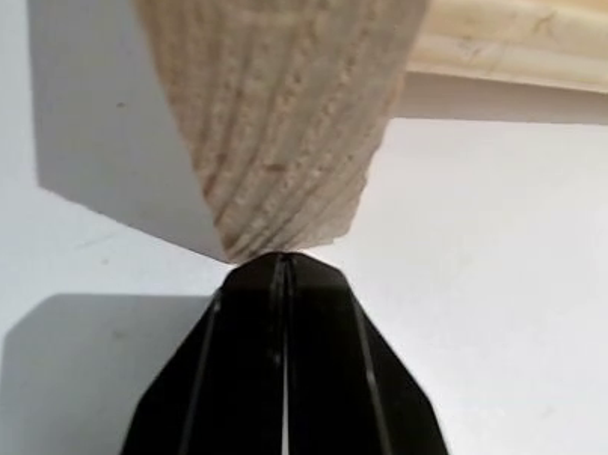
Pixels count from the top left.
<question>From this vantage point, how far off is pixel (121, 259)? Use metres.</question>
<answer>About 0.097 metres from the camera.</answer>
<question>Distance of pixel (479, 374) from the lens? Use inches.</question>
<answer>4.0 inches.</answer>
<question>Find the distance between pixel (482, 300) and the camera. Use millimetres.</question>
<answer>Depth: 110 millimetres.</answer>
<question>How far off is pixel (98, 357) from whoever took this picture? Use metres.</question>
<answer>That's 0.089 metres.</answer>
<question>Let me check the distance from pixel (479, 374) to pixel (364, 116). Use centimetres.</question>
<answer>About 6.8 centimetres apart.</answer>
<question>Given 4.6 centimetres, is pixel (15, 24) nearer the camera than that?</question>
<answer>No.</answer>
